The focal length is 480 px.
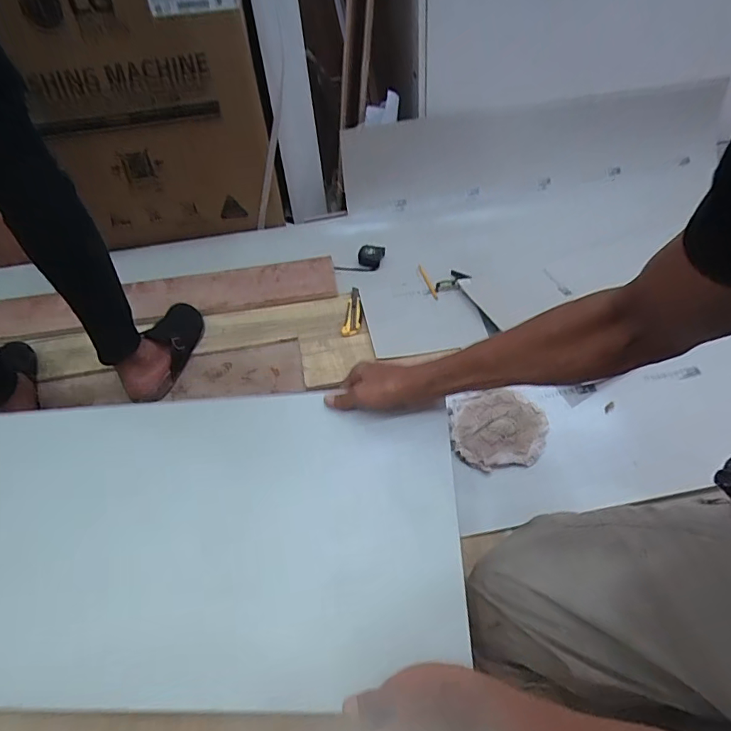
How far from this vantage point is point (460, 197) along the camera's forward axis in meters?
1.400

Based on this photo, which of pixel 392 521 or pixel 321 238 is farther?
pixel 321 238

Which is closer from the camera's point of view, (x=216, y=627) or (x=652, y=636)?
(x=652, y=636)

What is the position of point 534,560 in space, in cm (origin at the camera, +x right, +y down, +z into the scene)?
(20.9, 24.0, 59.0)

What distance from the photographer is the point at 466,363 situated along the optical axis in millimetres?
558

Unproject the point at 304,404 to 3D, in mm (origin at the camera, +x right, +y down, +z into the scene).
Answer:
(-85, 53, 660)

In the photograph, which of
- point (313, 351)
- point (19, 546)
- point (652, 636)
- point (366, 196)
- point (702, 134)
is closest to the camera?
point (652, 636)

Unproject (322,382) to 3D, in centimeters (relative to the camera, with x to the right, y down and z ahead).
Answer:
(-8.9, 3.5, 99.3)

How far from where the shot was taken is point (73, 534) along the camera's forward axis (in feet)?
1.995

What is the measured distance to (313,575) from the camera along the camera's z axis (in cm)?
58.2

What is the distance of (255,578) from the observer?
580 millimetres

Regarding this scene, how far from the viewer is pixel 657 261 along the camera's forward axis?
41.1 cm

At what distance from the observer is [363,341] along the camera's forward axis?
1063 mm

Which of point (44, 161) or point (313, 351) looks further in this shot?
point (313, 351)

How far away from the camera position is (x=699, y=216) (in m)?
0.349

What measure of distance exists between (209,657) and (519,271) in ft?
4.610

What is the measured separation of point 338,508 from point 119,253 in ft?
3.669

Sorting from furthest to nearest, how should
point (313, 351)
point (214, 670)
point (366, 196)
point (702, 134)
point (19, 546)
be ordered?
point (702, 134), point (366, 196), point (313, 351), point (19, 546), point (214, 670)

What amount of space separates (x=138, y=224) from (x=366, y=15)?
835 mm

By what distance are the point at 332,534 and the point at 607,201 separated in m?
1.488

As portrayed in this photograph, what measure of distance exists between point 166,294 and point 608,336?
1065 millimetres

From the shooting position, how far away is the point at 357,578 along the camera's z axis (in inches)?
22.94

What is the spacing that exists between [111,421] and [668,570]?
708mm
